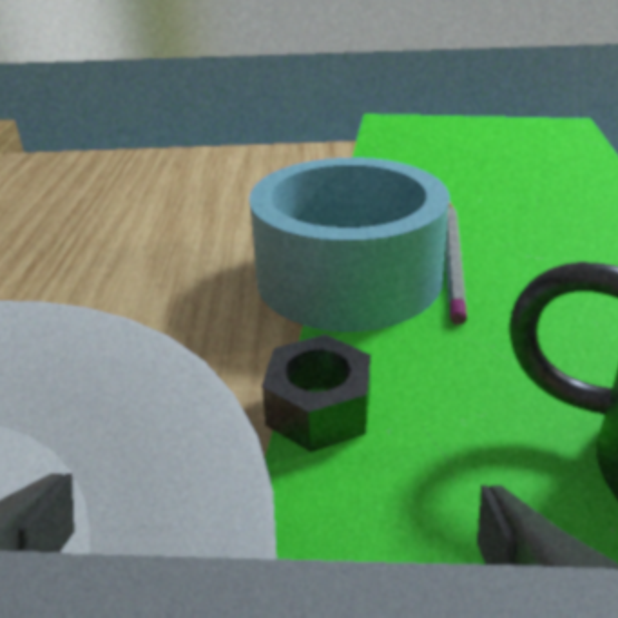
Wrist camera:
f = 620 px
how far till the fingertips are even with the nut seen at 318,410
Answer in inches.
2.9 in
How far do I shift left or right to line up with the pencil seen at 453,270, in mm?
76 mm right
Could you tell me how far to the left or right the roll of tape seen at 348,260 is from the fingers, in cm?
2.1 cm right
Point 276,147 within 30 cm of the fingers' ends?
No
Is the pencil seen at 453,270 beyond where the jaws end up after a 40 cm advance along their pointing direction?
No
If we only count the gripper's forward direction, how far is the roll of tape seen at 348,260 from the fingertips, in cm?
13.2 cm
